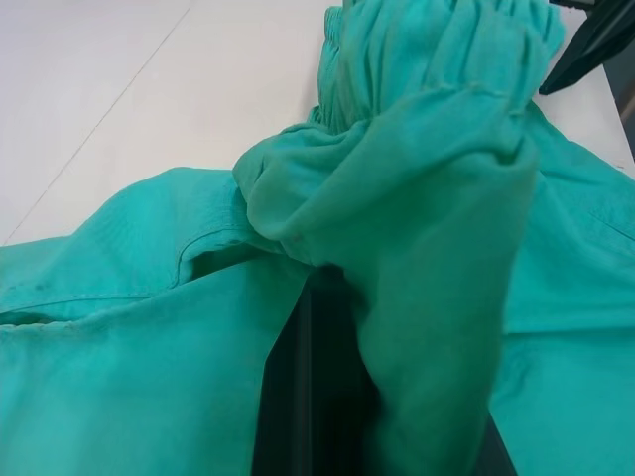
Judge whether the spot at pixel (107, 349) lies more than 2.5 inches away from the camera. Format: JSON
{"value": true}
Which is the far one, the spot at pixel (170, 264) or the spot at pixel (235, 82)? Format: JSON
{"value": "spot at pixel (235, 82)"}
Tell me how far into the scene the spot at pixel (264, 63) sits, measured from the camera. Answer in inches. Round it. Format: JSON
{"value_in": 12}
Could you estimate how far the spot at pixel (241, 272) is from the camera? Answer in inches. Round it. Format: JSON
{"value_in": 4}
Work out which of the spot at pixel (380, 410) and the spot at pixel (169, 64) is closer to the camera. Format: JSON
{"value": "spot at pixel (380, 410)"}
